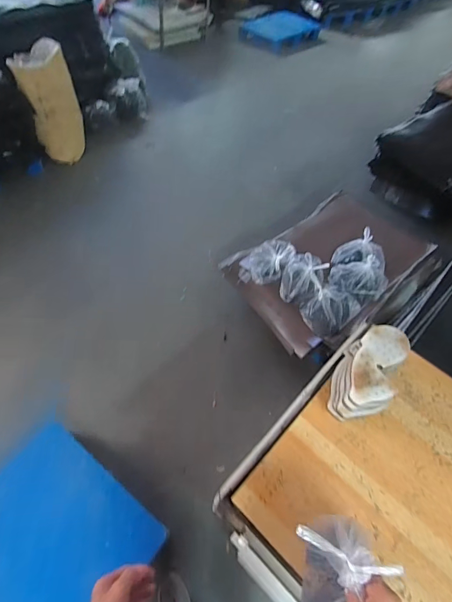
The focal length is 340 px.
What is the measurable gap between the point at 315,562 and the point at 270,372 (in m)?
1.07

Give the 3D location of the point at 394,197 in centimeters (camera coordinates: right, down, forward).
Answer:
(115.5, -72.1, 241.3)

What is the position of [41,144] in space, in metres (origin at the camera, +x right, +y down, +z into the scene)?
(-1.287, -1.093, 2.302)

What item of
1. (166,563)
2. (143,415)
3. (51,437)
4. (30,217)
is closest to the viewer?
(166,563)

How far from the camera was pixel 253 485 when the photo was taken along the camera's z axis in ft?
2.48

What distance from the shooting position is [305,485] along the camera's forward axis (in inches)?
30.50

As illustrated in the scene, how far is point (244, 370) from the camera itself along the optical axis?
5.460 ft

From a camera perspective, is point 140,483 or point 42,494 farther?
point 140,483

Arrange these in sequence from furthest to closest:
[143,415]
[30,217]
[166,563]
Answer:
[30,217] > [143,415] > [166,563]

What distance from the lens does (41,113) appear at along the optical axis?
219.0 centimetres

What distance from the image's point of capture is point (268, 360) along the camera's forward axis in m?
1.68

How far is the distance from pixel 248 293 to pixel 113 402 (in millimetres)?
819

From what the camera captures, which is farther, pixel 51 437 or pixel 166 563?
pixel 51 437

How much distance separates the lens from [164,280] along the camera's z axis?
72.81 inches

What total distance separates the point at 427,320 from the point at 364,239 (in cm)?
47.2

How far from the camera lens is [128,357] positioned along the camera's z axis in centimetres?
166.0

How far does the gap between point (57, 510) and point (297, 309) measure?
4.018ft

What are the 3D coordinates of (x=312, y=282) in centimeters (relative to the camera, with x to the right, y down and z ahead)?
(38.5, -8.6, 157.3)

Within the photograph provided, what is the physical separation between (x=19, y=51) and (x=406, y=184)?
106.82 inches

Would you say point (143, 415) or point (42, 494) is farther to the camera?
point (143, 415)

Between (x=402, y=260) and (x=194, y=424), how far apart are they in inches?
52.54

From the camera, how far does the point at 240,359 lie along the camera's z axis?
66.16 inches

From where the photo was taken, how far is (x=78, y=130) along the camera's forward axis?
8.124 feet
